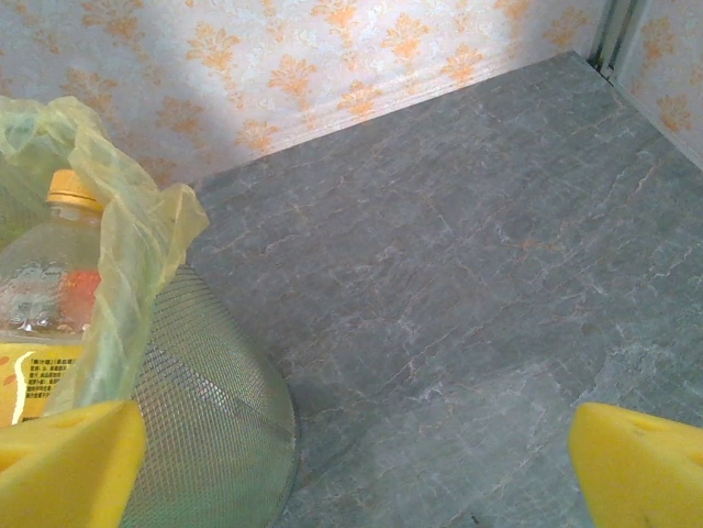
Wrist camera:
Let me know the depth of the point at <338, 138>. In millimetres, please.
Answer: 580 mm from the camera.
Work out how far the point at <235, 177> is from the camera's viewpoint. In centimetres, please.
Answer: That's 57.7 cm.
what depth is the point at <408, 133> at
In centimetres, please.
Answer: Around 55.9 cm.
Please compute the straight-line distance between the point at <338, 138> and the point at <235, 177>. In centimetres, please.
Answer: Roughly 14.9 cm in a straight line.
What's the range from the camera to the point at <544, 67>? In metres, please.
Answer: That's 0.577 m.
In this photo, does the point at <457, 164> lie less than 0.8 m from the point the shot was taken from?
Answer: yes
